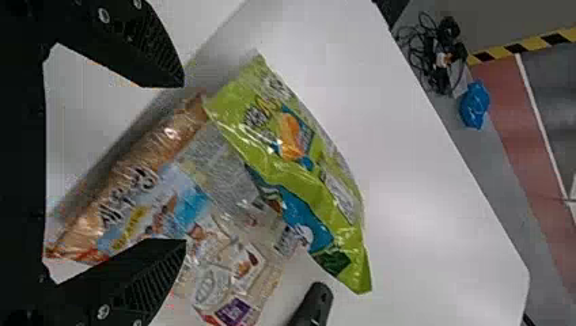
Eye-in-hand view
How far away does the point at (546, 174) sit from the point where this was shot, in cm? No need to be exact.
I'd say 342 cm.

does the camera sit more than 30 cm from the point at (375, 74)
Yes.

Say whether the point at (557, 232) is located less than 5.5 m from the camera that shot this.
Yes.

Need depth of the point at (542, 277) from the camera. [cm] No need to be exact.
Estimated at 334 cm.

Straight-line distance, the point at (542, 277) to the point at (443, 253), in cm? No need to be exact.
Roughly 391 cm in a straight line.

